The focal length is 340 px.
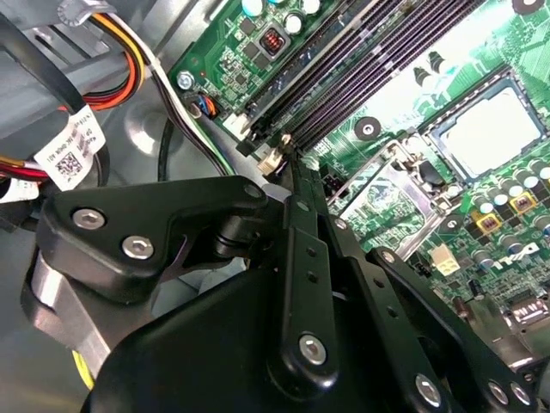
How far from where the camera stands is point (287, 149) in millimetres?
154

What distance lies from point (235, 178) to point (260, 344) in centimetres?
6.1

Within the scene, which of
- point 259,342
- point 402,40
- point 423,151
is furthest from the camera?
point 423,151

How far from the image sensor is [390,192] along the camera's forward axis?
17.6 cm

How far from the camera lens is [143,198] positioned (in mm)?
87

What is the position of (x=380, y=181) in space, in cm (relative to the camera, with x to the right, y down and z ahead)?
(5.4, -1.1, 17.2)

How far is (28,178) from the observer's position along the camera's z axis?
4.40 inches

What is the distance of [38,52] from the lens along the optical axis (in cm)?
8.4

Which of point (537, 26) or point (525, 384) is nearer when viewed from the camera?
point (525, 384)

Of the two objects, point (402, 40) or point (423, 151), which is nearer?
point (402, 40)

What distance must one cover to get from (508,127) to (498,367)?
105mm

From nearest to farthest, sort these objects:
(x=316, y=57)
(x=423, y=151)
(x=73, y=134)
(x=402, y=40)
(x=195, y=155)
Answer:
(x=73, y=134), (x=316, y=57), (x=402, y=40), (x=423, y=151), (x=195, y=155)

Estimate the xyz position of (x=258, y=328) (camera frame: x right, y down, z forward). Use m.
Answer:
(-0.003, 0.026, 0.071)

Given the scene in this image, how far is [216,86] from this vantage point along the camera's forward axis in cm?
15.0

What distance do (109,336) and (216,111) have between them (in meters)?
0.104

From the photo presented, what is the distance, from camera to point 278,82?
5.24 inches

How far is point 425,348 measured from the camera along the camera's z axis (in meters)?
0.096

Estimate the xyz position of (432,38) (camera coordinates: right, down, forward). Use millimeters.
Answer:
(62, -65, 132)

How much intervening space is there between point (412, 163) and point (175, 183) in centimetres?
11.4

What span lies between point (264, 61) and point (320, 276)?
0.319 feet

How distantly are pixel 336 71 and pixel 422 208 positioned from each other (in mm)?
82

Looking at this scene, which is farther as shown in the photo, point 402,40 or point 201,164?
point 201,164

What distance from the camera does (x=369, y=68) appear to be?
0.454 feet
